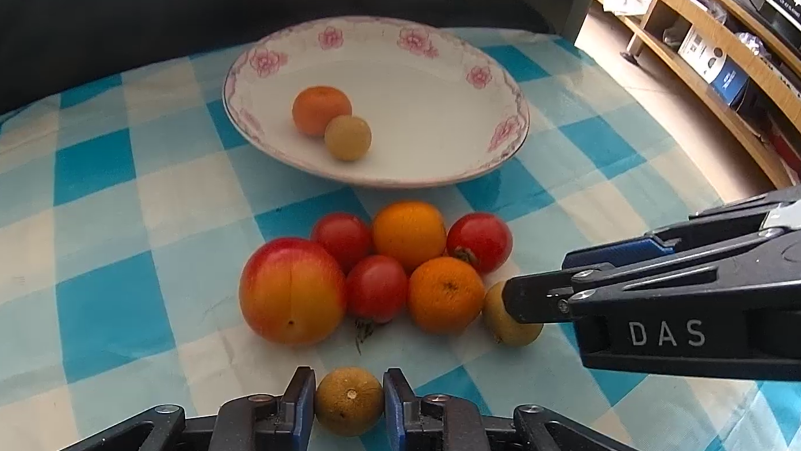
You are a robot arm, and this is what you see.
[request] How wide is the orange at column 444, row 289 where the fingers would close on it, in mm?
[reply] about 33 mm
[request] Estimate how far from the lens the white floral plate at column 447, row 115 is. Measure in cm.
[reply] about 25.7 cm
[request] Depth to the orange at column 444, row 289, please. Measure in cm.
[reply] about 17.1 cm
